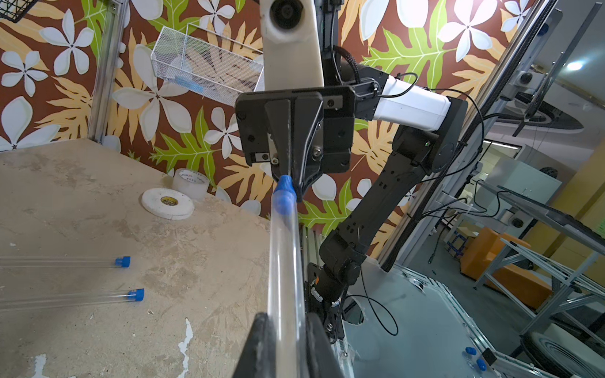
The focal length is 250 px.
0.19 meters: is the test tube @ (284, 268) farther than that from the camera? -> No
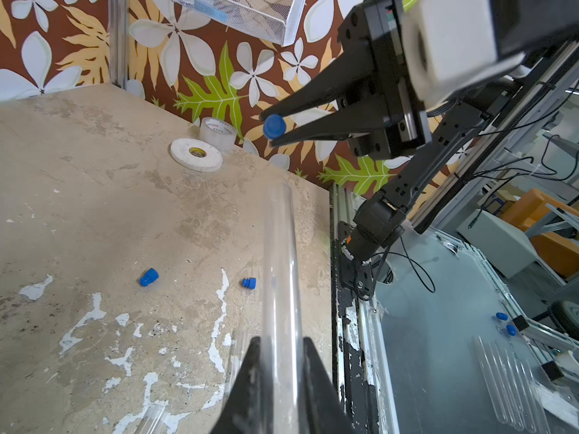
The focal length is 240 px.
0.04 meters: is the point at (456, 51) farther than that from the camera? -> Yes
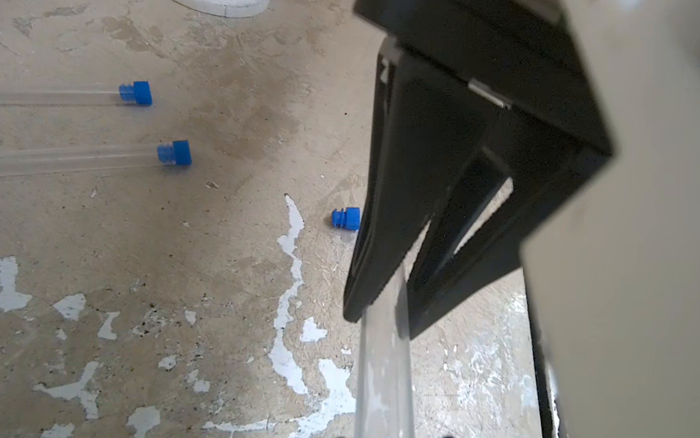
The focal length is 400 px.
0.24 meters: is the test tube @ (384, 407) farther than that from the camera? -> No
